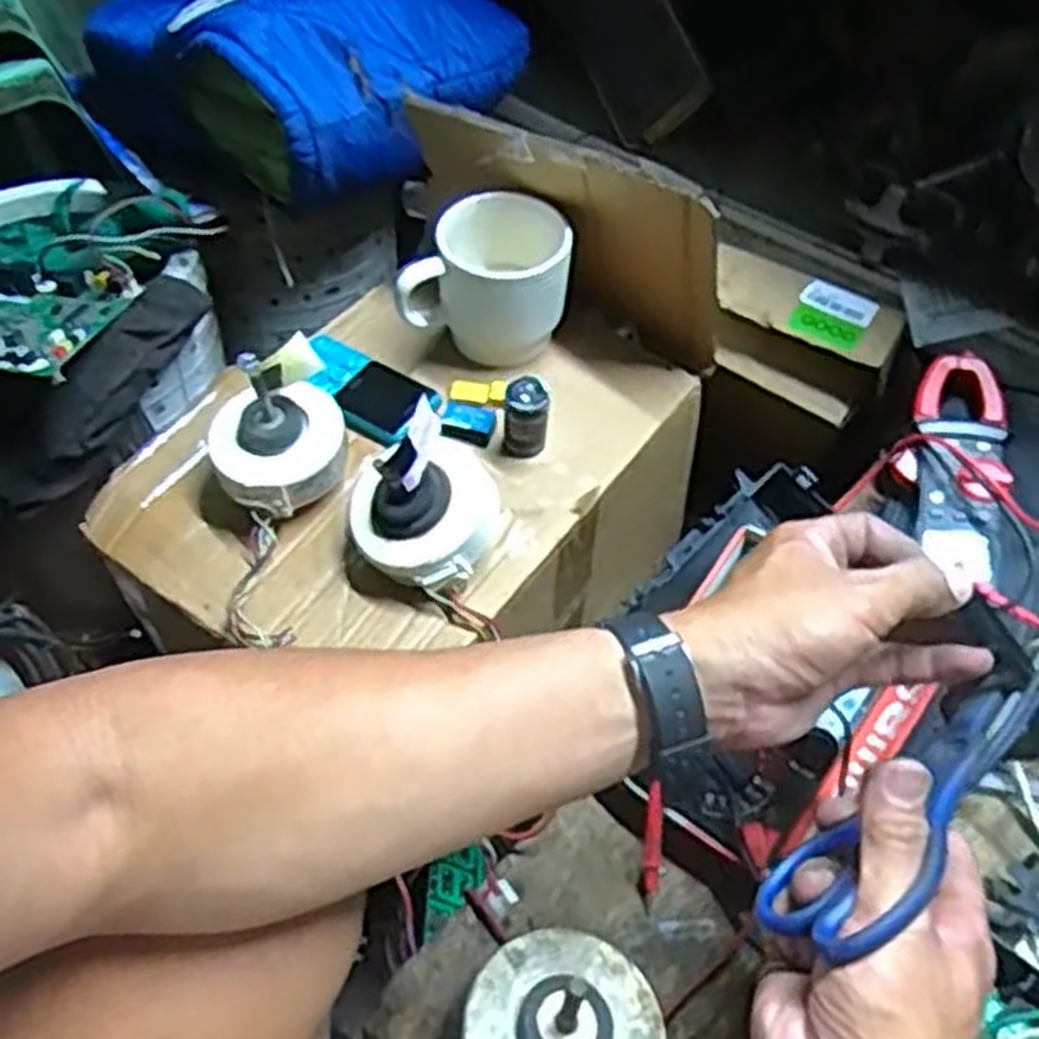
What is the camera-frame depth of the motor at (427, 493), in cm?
63.0
